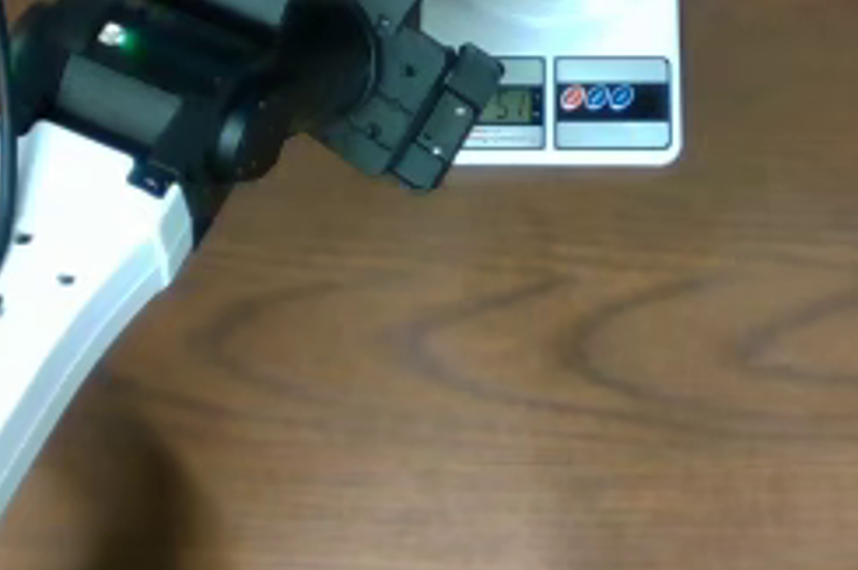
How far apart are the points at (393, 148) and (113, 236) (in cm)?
21.0
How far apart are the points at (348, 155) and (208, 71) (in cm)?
18.1
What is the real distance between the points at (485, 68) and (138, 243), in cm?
23.5
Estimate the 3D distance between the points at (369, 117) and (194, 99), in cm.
18.2
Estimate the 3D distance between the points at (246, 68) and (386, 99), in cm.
16.6
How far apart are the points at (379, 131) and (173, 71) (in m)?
0.180
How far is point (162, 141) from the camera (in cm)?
48.6
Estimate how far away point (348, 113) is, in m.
0.669
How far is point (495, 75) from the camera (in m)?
0.679
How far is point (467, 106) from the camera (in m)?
0.679
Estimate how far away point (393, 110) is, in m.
0.666
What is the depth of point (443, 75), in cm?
65.8
